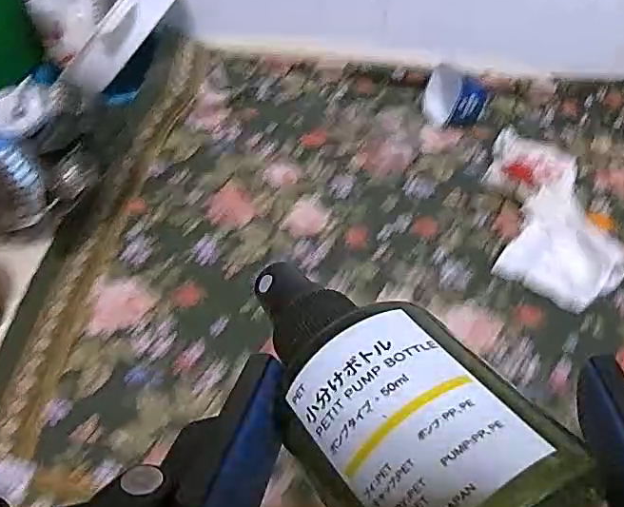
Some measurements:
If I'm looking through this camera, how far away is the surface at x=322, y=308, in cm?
About 12.4 cm.
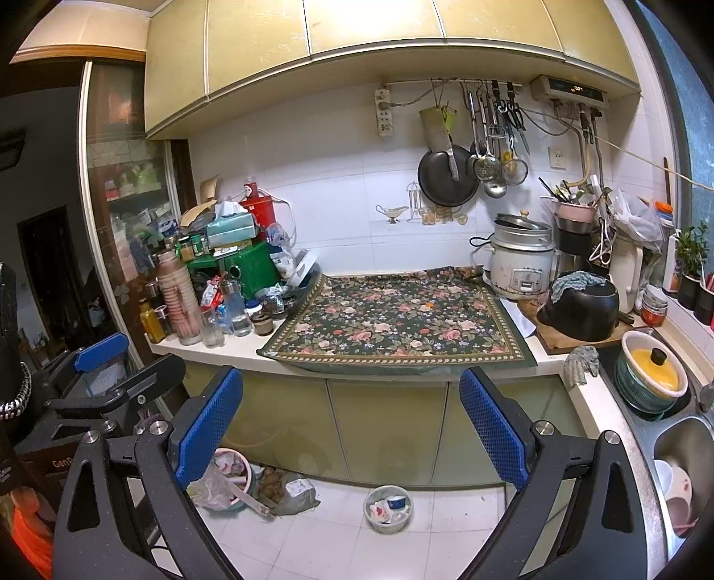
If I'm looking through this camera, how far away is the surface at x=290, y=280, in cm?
About 105.1 cm.
